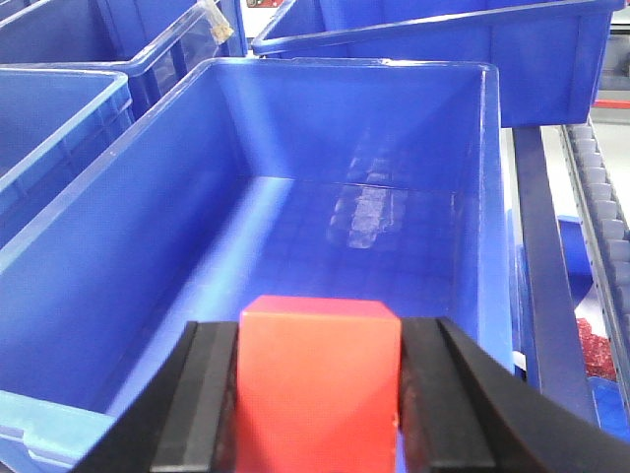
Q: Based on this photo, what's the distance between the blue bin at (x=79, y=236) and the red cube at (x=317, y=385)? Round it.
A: Approx. 37cm
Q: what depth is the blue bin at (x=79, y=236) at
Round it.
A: Approx. 41cm
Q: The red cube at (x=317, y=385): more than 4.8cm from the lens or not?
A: Yes
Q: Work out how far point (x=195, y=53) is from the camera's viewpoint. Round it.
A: Approx. 76cm
